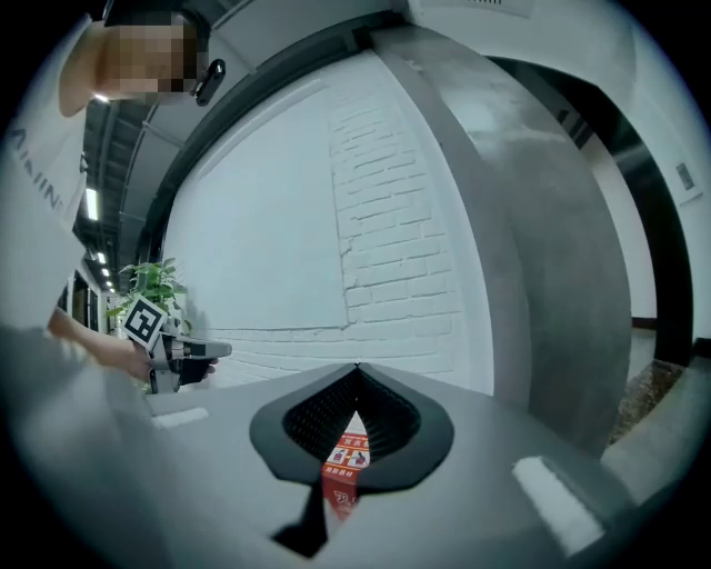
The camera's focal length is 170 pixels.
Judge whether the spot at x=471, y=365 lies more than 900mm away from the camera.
no
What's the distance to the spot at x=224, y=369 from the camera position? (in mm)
859mm from the camera.
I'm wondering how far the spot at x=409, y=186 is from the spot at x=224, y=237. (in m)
It's about 1.128m.
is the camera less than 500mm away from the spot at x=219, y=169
no
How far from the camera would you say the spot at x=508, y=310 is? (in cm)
That's 29.7cm.
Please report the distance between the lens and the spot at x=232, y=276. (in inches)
It's about 33.5in away.
